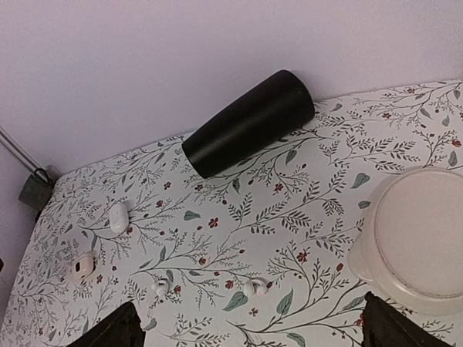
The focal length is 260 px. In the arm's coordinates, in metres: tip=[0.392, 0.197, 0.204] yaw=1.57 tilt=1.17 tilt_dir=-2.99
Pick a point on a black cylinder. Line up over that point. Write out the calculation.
Black cylinder: pixel (276, 107)
Spot straight below the gripper: (314, 346)
Error right in the image ≈ 0.005 m (as if seen from straight overhead; perspective puts the point's pixel left of the landing spot)
Error up in the image ≈ 0.311 m
Image right, in the arm's axes = (cos(yaw), sin(yaw)) = (cos(1.57), sin(1.57)) = (0.001, 1.000)
Image up, in the arm's axes = (-sin(yaw), cos(yaw)) = (-1.000, 0.001)
Move = error right × image right + error up × image up = 0.005 × (0.001, 1.000) + 0.311 × (-1.000, 0.001) = (-0.311, 0.005) m
Goal = tip + move = (0.392, 0.197) + (-0.311, 0.005) = (0.081, 0.202) m
Distance to move = √((-0.311)² + 0.005²) = 0.311 m
Lined up to begin with (within 0.02 m)? 0.311 ≥ 0.02, so no
